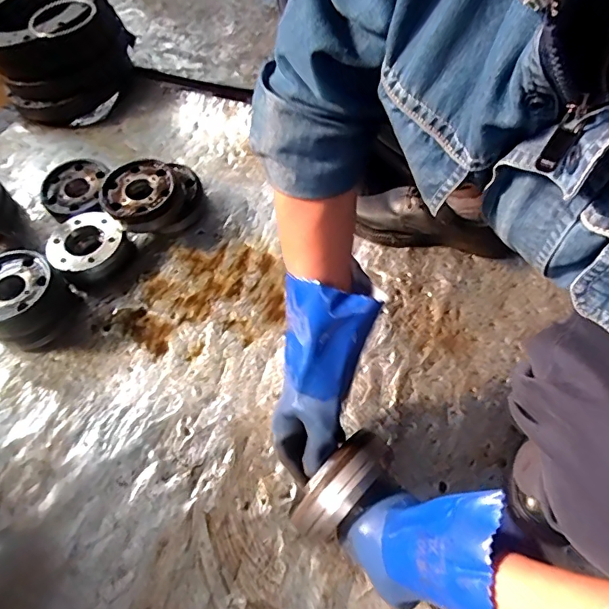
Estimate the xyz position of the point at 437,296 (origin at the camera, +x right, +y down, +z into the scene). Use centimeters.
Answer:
(19.0, -1.2, 65.2)

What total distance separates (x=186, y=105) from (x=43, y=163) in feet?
0.878

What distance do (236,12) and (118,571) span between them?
1.029 m

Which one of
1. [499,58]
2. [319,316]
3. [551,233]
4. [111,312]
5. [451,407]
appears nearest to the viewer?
[499,58]

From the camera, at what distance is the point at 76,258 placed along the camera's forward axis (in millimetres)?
679

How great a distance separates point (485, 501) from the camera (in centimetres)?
34.7

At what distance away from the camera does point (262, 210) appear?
29.93 inches

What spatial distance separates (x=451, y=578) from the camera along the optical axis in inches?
13.17

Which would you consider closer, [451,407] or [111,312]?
[451,407]

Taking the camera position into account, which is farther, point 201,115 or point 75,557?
point 201,115

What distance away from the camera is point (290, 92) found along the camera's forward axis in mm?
337

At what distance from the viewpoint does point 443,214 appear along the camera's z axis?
619mm

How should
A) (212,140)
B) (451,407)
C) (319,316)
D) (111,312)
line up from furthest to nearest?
(212,140) → (111,312) → (451,407) → (319,316)

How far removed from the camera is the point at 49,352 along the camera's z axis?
654 millimetres

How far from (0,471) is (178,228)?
41.0 cm

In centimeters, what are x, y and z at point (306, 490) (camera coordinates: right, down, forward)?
(0.2, 17.6, 43.3)

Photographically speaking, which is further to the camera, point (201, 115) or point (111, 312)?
point (201, 115)

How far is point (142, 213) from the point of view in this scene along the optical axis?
676 mm

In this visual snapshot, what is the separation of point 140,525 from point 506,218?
508 millimetres

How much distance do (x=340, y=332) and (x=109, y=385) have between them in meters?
0.384

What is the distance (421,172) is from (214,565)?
466mm

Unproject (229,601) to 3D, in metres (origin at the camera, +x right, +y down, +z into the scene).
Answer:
(-0.080, 0.316, 0.487)

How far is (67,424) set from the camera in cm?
59.1
